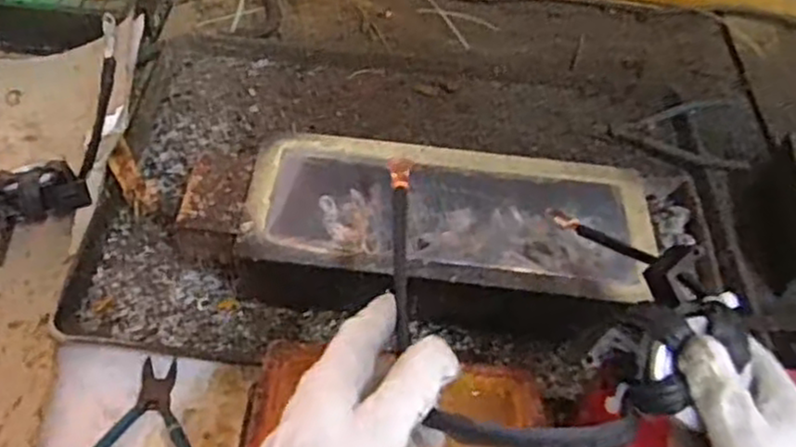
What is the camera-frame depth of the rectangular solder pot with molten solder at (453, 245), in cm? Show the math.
Opposite edges: (246, 202), (658, 248)
Real span across the view: about 36.4 cm
Span in pixels = sqrt((658 - 246)^2 + (248 - 202)^2) = 415 px
Focal length: about 720 px
Distance = focal length * real span / span in pixels = 720 * 36.4 / 415 = 63.2 cm
